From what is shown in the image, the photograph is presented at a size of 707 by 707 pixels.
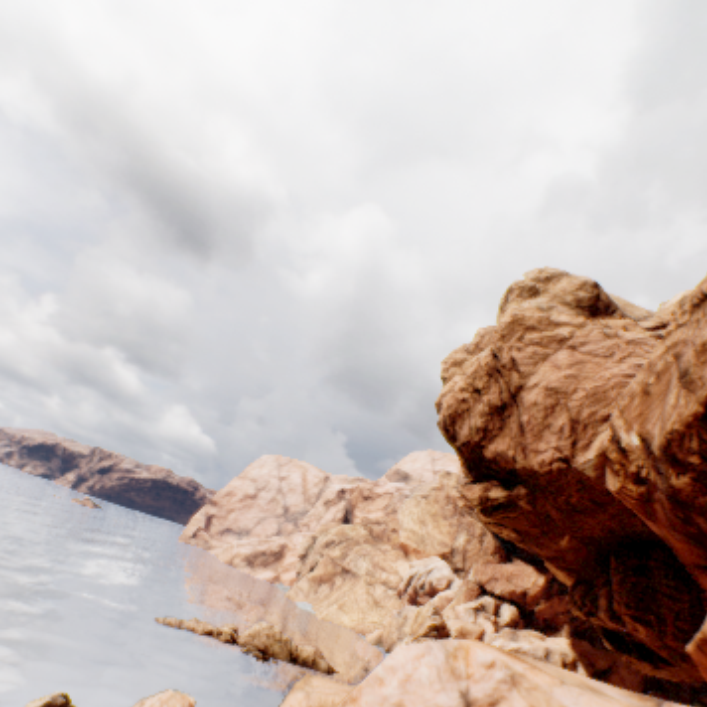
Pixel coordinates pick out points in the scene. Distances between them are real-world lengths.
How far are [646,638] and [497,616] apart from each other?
35.7 m

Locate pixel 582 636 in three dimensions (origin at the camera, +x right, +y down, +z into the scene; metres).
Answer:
(28.05, 35.12, 75.84)

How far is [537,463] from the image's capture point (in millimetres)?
42331

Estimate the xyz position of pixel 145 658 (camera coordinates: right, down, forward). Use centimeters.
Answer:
(-1472, 2171, 4149)

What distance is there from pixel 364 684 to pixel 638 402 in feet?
30.5

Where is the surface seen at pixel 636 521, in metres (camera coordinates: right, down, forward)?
(18.11, 11.10, 41.11)

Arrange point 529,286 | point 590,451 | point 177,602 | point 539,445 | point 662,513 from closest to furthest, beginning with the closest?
point 662,513 → point 590,451 → point 539,445 → point 529,286 → point 177,602

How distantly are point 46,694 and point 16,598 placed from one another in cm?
1913

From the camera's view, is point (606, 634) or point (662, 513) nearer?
point (662, 513)

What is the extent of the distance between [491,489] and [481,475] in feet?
7.87

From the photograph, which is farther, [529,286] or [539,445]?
[529,286]

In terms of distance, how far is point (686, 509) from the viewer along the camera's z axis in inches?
500

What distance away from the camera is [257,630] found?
55.4 meters

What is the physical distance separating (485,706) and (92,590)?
178 feet

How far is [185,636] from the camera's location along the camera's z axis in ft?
169

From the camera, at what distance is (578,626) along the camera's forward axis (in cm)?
7714

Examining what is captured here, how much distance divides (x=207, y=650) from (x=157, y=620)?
7242mm

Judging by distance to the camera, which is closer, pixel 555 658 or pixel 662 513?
pixel 662 513

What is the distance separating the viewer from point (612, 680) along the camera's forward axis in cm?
6825

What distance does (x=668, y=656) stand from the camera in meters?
42.9

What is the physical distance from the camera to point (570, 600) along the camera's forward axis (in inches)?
1931

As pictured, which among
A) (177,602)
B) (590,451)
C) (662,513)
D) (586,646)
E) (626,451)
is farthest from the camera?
(586,646)

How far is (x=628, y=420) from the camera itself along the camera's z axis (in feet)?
49.0
